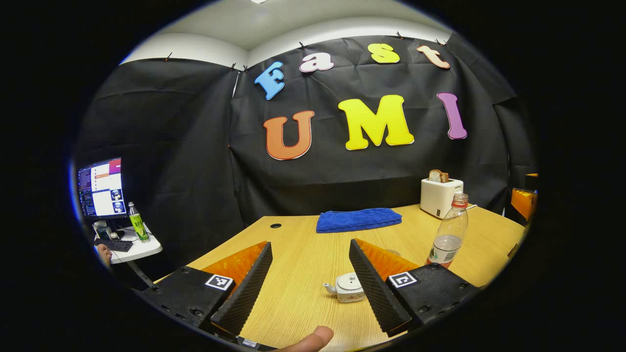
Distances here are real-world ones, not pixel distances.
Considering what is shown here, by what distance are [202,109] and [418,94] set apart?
125.0 centimetres

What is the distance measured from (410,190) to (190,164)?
1126 millimetres

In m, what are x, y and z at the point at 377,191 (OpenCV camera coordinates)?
(0.307, 0.067, 0.684)

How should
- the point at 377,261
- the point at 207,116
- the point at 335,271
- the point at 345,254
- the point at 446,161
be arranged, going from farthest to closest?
the point at 207,116 > the point at 446,161 > the point at 345,254 > the point at 335,271 > the point at 377,261

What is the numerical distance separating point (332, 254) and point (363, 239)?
128 millimetres

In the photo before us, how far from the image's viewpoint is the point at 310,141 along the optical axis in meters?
0.768

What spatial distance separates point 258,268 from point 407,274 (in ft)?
0.338

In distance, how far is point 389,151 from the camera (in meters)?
0.652

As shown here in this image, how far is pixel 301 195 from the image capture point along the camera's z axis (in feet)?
2.572

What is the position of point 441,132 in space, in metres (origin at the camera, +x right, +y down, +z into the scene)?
(0.643, -0.259, 0.544)

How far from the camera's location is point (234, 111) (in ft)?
2.917

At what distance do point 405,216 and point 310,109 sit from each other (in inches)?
30.45

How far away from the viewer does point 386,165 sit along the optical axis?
2.165ft

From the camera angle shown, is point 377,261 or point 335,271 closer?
point 377,261

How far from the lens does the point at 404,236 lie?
1.349 feet

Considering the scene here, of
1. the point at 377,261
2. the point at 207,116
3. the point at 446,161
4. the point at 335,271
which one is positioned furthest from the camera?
the point at 207,116

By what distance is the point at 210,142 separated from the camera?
760 mm

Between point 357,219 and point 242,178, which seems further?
point 242,178

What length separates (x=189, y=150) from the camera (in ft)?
2.091

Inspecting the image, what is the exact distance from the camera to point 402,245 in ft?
1.208

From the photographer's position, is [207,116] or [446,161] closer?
[446,161]

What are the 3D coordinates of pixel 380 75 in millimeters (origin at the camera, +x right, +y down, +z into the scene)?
(386, -659, 633)

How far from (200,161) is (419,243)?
105.2 centimetres
